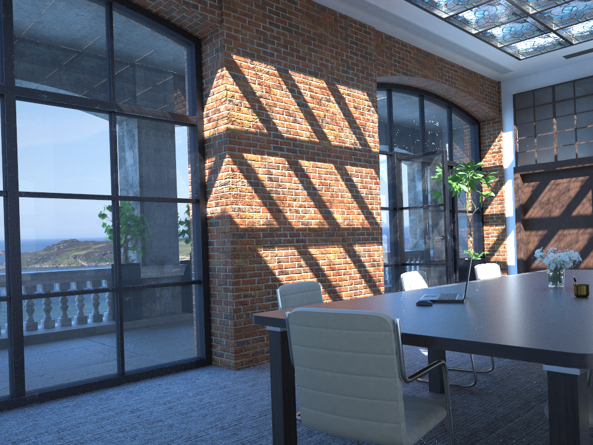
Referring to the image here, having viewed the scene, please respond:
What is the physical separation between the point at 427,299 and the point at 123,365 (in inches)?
114

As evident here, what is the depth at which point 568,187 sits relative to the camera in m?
8.47

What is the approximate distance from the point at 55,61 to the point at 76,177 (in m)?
0.99

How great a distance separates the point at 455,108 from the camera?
885 cm

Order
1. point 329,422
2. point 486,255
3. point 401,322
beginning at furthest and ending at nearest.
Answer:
point 486,255 → point 401,322 → point 329,422

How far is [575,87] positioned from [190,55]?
635 centimetres

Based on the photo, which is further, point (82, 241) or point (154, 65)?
point (154, 65)

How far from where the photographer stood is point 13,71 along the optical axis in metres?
4.10

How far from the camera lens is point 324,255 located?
5911mm

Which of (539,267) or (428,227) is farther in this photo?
(539,267)

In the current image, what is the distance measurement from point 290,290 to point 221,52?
106 inches

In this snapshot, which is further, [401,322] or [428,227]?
[428,227]

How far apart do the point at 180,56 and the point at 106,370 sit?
315 centimetres

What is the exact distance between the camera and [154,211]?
4.98 meters

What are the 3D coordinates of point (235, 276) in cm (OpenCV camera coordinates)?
(-59, 32, 503)

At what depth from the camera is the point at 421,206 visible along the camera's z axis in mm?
7401

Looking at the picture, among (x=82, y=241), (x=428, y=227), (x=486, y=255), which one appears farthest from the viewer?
(x=486, y=255)

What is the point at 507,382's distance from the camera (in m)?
4.27

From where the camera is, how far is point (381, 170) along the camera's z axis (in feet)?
24.6

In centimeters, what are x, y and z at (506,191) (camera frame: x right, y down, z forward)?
(375, -92, 917)

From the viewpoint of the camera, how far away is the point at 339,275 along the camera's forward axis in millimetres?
6072

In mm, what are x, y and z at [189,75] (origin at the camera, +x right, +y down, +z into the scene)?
(-1103, -1734, 5300)

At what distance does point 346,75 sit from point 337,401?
4.92 metres
